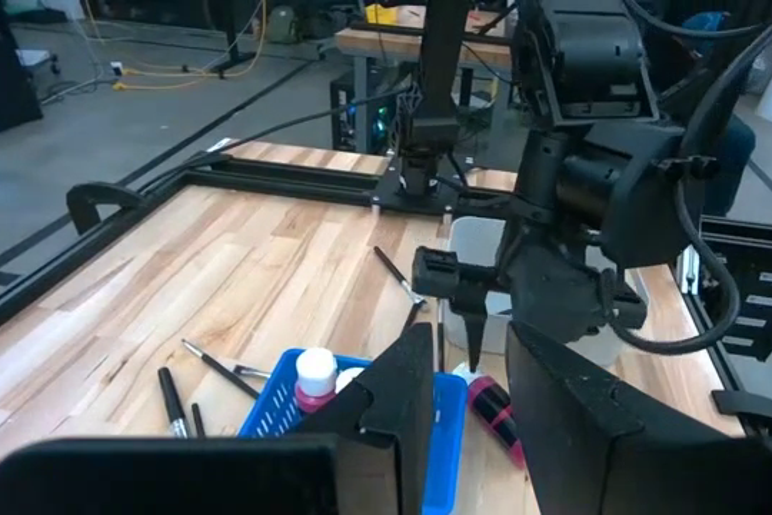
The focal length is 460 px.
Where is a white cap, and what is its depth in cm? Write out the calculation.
Pixel: (318, 365)
Edge pixels: (316, 348), (316, 396)
Size in pixels = 396 − 348 = 48 px
Physical size ≈ 3.3 cm
Depth = focal length × physical size ÷ size in pixels = 460 × 3.3 ÷ 48 = 31.6 cm
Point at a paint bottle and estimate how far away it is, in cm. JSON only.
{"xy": [489, 398], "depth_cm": 39.2}
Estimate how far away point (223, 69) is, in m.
4.163
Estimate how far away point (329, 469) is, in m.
0.035
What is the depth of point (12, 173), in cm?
247.7
